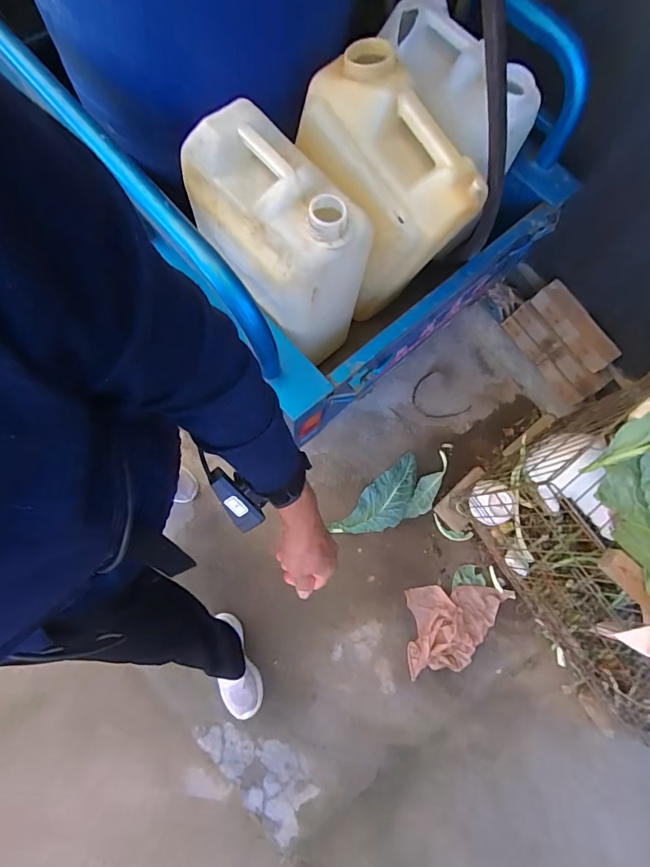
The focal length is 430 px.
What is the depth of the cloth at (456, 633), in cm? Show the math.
Edge pixels: (405, 597), (506, 597)
Physical size ≈ 28.5 cm
Size in the image = 506 − 405 = 101 px
Depth = focal length × physical size ÷ size in the image = 430 × 28.5 ÷ 101 = 121.3 cm
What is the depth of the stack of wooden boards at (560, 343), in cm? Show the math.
Edge pixels: (527, 300), (600, 390)
Physical size ≈ 33.6 cm
Size in the image = √((600 − 527)² + (390 − 300)²) = 116 px
Depth = focal length × physical size ÷ size in the image = 430 × 33.6 ÷ 116 = 124.6 cm
